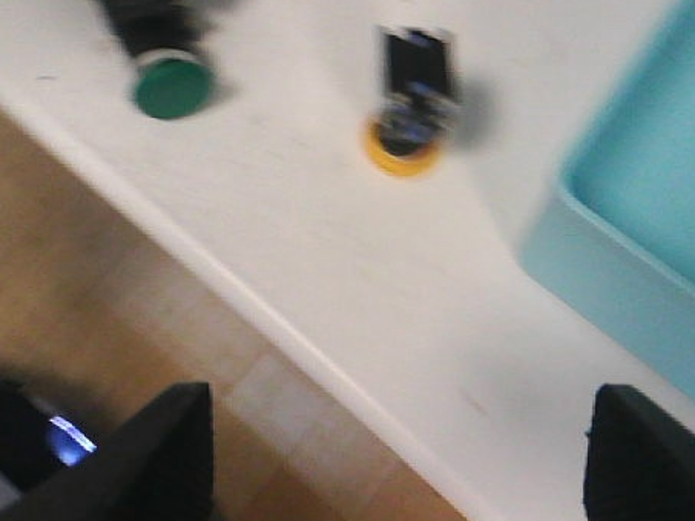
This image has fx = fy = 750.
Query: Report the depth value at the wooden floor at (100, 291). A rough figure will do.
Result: 45 in
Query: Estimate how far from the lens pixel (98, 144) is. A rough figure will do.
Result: 15 in
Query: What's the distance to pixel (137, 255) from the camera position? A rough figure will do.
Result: 46 in
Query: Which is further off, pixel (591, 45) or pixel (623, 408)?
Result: pixel (591, 45)
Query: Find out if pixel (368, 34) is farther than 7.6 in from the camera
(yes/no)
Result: yes
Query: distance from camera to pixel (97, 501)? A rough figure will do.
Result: 3 in
